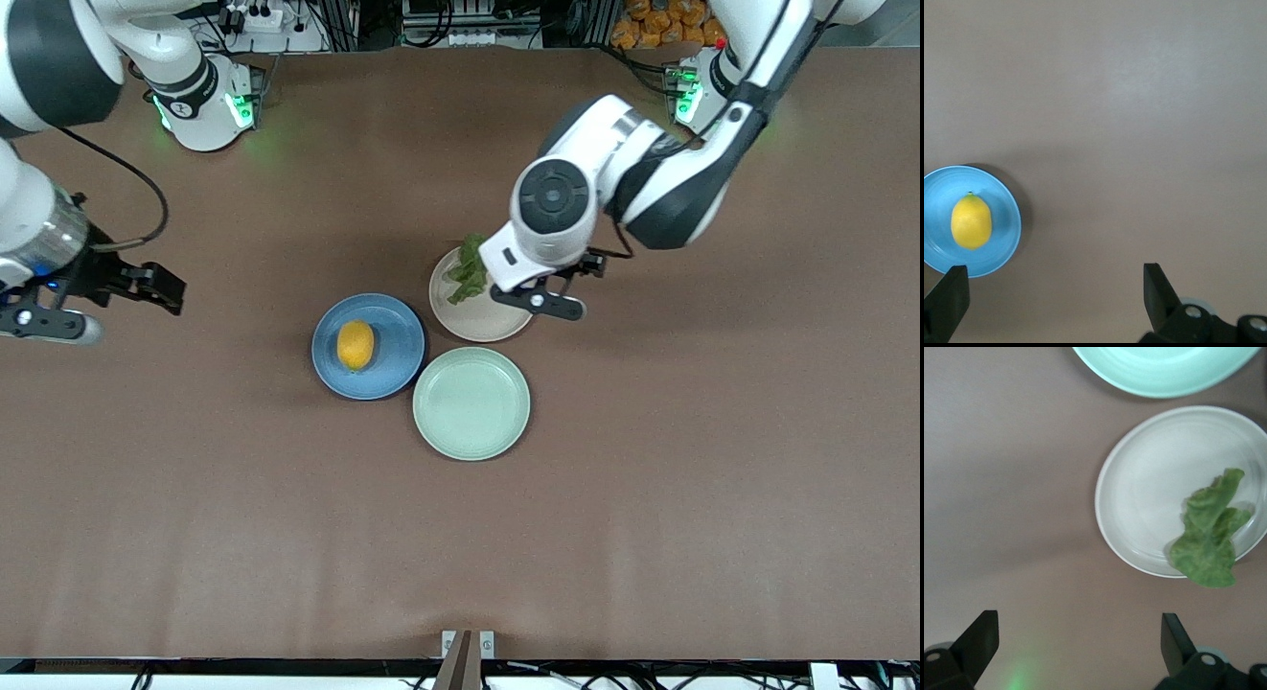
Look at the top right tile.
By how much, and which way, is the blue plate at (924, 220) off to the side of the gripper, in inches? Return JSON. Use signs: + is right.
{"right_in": -9.6}
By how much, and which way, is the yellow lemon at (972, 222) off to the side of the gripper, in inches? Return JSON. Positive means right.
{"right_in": -5.8}
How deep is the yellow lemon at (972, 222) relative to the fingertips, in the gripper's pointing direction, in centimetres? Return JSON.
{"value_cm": 28.6}
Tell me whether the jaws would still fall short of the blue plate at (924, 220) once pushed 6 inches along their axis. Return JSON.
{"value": true}
